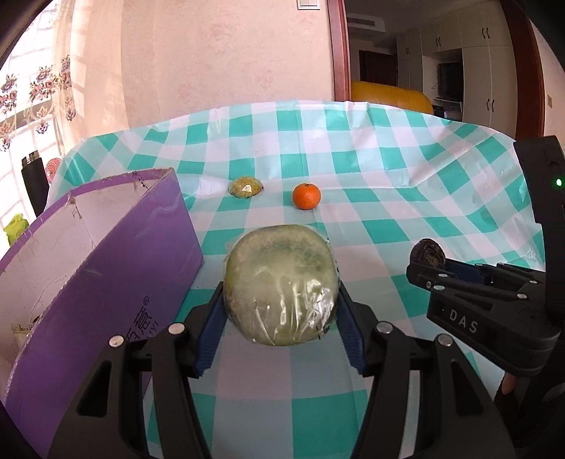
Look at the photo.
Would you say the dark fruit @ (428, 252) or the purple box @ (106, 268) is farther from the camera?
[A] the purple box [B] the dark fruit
[B]
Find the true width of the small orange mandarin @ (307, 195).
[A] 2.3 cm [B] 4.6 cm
[B]
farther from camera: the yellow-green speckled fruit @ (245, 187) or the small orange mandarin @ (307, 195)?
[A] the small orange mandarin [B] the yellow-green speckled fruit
[B]
